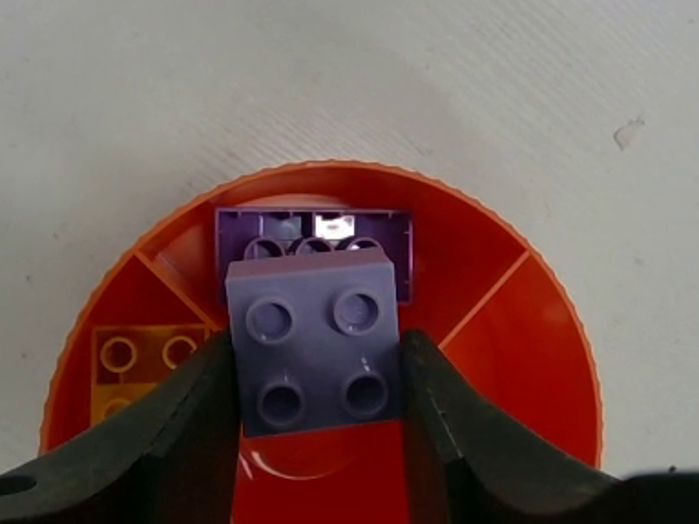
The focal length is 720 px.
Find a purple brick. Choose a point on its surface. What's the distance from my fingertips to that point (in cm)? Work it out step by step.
Where the fingertips would meet: at (323, 347), depth ≈ 14.9 cm
Purple brick: at (314, 316), depth ≈ 13.3 cm
Ahead = object depth - fingertip depth = 13.3 - 14.9 = -1.6 cm
Right of the fingertips ≈ -0.1 cm
Down from the fingertips ≈ -0.8 cm
Distance = √(ahead² + right² + down²) = √((-1.6)² + (-0.1)² + (-0.8)²) = 1.8 cm
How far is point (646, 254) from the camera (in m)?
0.309
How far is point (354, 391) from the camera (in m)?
0.135
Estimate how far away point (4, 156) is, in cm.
25.5
